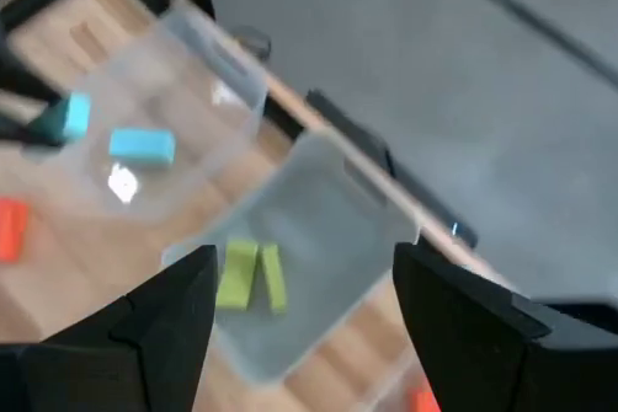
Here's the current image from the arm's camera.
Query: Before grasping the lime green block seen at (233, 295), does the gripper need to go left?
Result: yes
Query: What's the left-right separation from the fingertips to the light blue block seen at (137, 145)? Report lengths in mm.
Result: 152 mm left
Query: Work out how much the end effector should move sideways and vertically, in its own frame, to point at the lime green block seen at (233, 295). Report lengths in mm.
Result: 48 mm left; 170 mm down
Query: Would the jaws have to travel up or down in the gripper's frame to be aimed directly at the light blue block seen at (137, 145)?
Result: down
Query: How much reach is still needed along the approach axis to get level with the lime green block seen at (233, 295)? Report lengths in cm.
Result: 22.5 cm
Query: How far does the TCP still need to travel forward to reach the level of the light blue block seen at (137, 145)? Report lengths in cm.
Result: 31.0 cm
